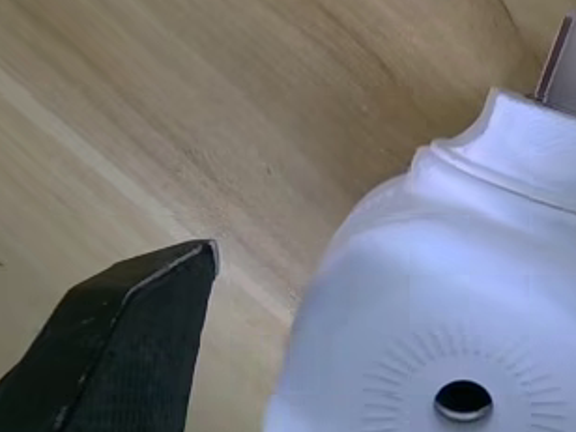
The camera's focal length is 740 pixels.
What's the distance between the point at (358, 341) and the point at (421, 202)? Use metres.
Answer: Approx. 0.019 metres.
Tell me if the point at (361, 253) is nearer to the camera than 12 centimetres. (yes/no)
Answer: Yes.
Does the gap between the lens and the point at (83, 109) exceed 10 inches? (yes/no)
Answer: No.
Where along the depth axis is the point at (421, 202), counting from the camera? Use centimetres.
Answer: Approx. 9.2 centimetres.
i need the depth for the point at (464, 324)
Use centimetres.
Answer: Approx. 8.6 centimetres.
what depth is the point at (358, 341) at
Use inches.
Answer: Approx. 3.5 inches.
